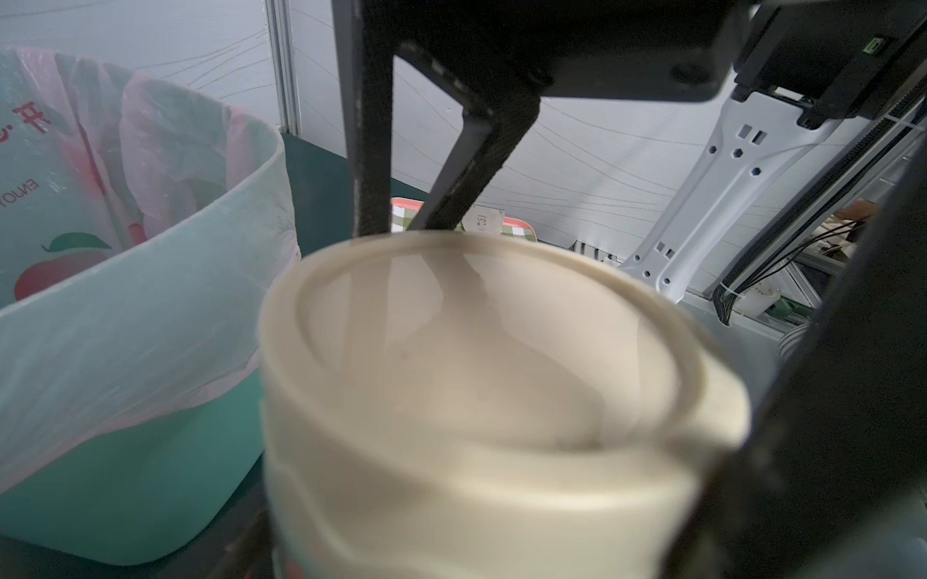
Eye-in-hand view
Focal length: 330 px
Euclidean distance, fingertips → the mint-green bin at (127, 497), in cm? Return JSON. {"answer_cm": 20.8}
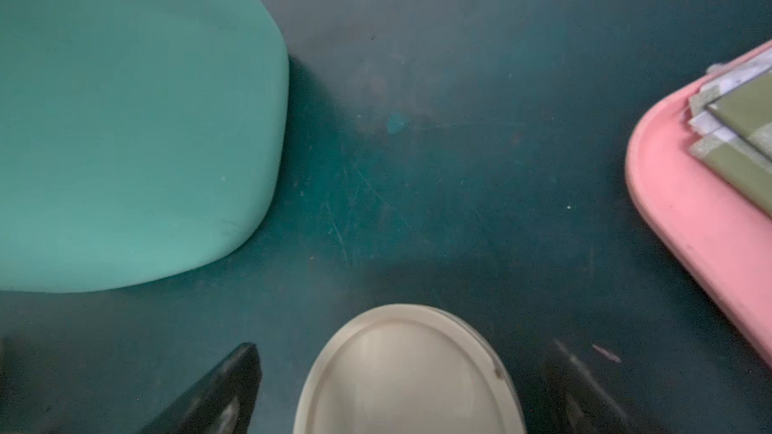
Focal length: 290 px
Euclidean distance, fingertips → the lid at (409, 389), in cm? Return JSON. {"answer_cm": 1.6}
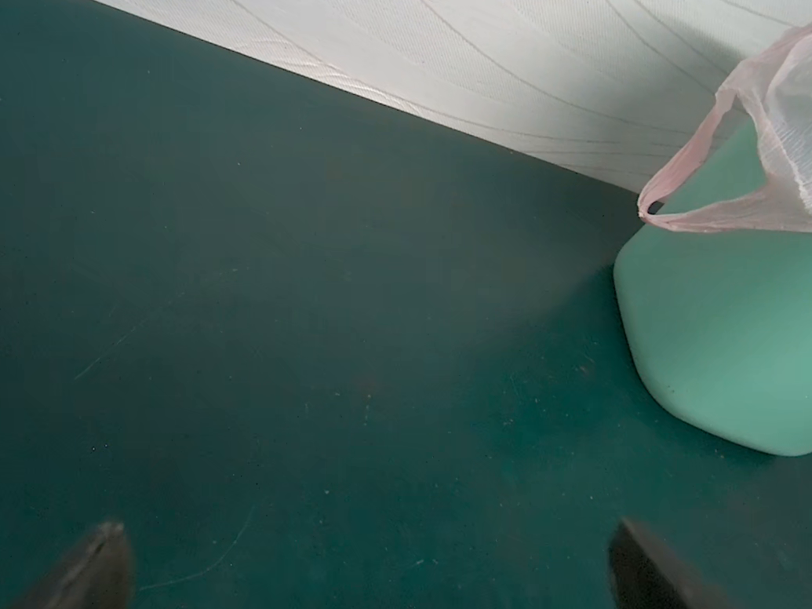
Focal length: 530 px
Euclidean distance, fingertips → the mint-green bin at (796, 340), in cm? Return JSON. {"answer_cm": 35.5}
